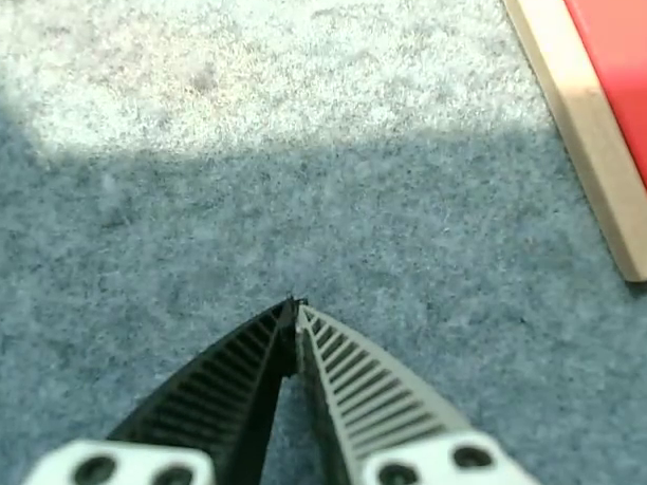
Estimate the camera's range to pixel (160,191).
Answer: 13.9 cm
What distance is pixel (473,68) from the camera at?
Answer: 13.3 cm
In the actual world, pixel (473,68) is how far from pixel (284,118)?
Answer: 5.4 cm
